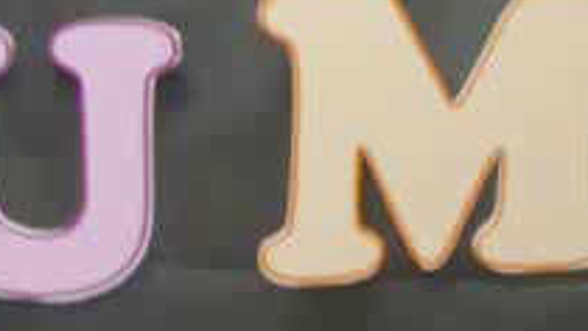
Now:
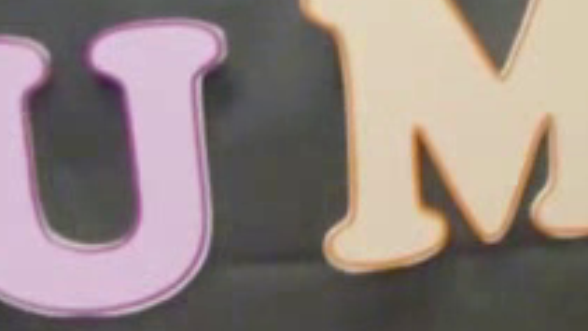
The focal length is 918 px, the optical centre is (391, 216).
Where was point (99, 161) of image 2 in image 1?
[52, 150]
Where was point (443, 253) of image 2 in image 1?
[378, 276]
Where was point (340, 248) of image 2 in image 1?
[273, 259]
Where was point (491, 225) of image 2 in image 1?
[429, 253]
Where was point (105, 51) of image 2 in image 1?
[66, 44]
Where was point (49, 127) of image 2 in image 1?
[7, 113]
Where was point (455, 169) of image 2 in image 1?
[397, 193]
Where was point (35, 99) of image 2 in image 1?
out of view
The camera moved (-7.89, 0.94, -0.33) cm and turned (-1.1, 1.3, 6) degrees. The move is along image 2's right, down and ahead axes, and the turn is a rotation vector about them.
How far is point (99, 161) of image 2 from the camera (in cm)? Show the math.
In image 1: (52, 150)
Lens distortion: too large to triangulate
Estimated depth ≈ 84.1 cm
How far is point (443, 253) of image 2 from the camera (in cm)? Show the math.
In image 1: (378, 276)
Lens distortion: too large to triangulate
Estimated depth ≈ 89.7 cm
